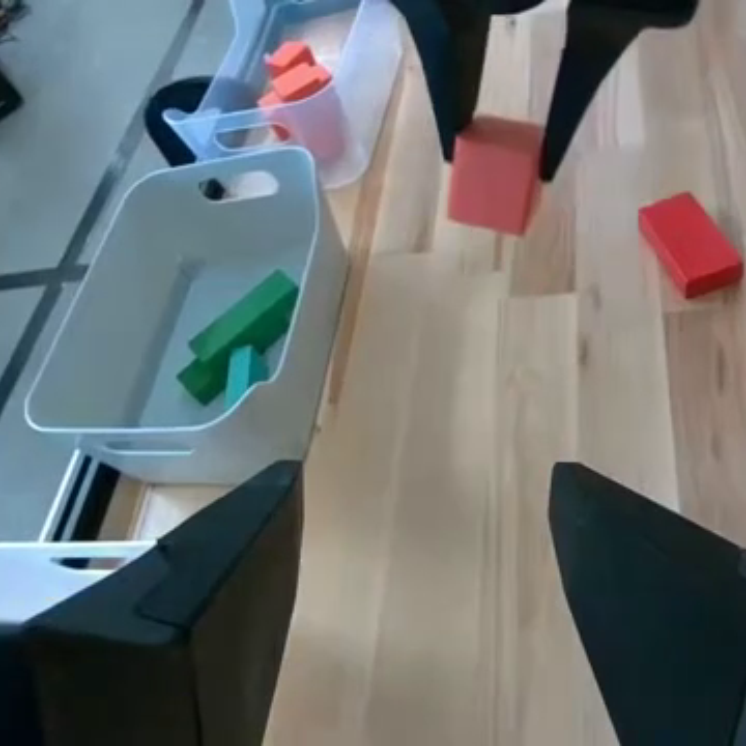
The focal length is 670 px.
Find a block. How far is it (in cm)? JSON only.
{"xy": [693, 247], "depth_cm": 35.6}
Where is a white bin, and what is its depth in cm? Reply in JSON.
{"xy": [191, 247], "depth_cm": 48.2}
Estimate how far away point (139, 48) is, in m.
3.055
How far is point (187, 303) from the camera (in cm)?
48.0
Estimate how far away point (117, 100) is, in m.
2.841
